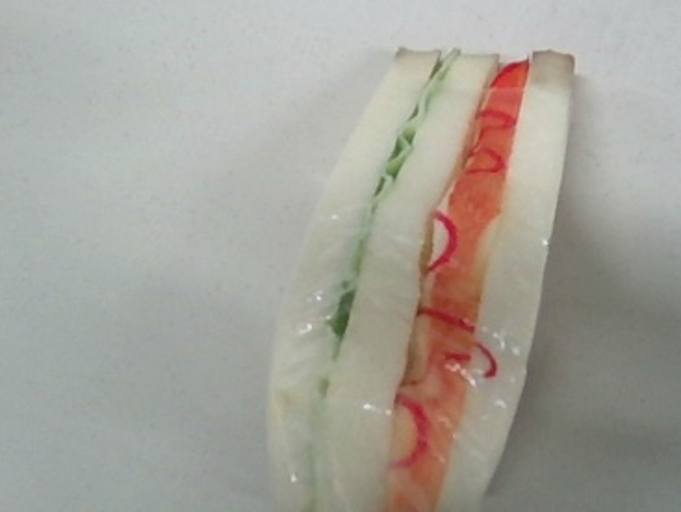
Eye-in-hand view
- Quick one: depth of the spot at <25, 119>, in centimetres? Answer in JSON.
- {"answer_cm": 23.6}
- How far off is the spot at <544, 45> from the spot at <134, 433>, in centimetres? Answer in JSON.
- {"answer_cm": 18.2}
- Depth ordering question: the spot at <308, 399> in front of the spot at <134, 433> relative to the camera? Answer in JSON.
- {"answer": true}
- In this picture, how far from the camera is the spot at <208, 112>, in centimetres? Answer in JSON.
- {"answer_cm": 22.0}
- Please determine whether the spot at <212, 386> is closer to the camera than the spot at <544, 45>. Answer in JSON.
- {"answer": false}
